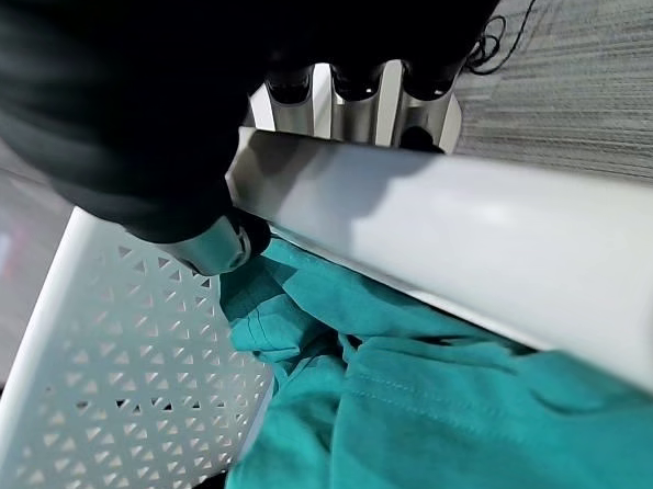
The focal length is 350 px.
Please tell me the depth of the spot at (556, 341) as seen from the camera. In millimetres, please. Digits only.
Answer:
69
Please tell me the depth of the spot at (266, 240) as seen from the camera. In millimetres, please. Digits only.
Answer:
112
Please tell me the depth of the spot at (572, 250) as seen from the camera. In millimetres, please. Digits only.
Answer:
63
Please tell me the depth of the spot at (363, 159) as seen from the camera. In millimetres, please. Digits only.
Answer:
87
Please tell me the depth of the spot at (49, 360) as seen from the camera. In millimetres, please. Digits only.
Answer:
121
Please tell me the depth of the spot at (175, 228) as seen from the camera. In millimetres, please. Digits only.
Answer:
72
